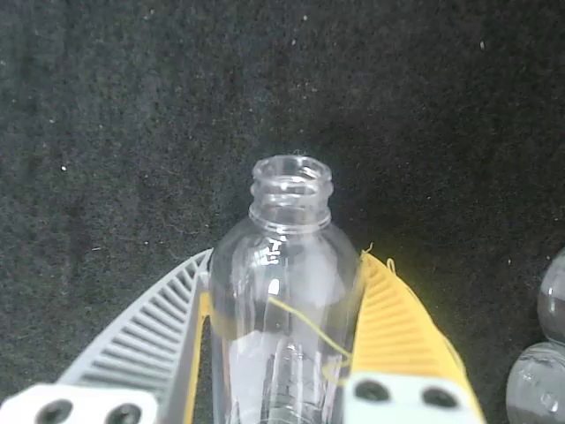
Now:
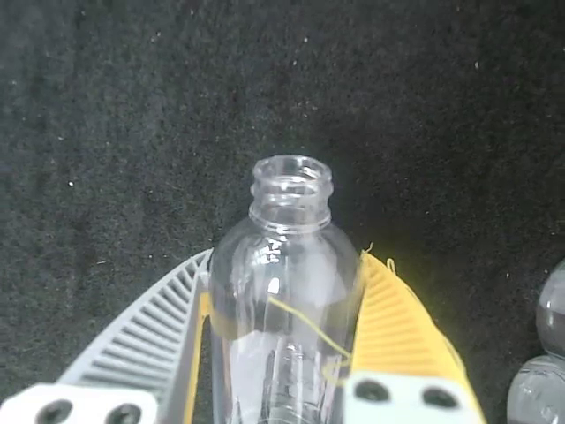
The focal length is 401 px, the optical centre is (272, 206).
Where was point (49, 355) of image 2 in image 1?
[45, 342]
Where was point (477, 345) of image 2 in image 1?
[477, 332]
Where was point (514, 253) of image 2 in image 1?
[516, 239]
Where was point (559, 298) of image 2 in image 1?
[561, 284]
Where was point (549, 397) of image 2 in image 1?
[549, 384]
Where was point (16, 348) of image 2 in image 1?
[11, 335]
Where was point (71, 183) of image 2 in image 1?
[63, 167]
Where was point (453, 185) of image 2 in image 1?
[455, 169]
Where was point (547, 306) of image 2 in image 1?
[549, 292]
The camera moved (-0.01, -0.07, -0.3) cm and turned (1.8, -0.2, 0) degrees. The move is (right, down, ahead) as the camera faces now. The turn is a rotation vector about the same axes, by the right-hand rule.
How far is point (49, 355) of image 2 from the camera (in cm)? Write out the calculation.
Same point in image 1: (45, 342)
Lens distortion: small
Corrected for the turn = (45, 342) rotated by (-1.8, 0.2, 0) degrees = (44, 356)
Parallax in x = 44 − 49 = -5 px, too small to triangulate
Depth ≈ 15.0 cm
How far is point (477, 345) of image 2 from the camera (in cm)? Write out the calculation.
Same point in image 1: (477, 332)
Lens distortion: small
Corrected for the turn = (477, 332) rotated by (-1.8, 0.2, 0) degrees = (481, 346)
Parallax in x = 481 − 477 = 4 px, too small to triangulate
Depth ≈ 15.1 cm
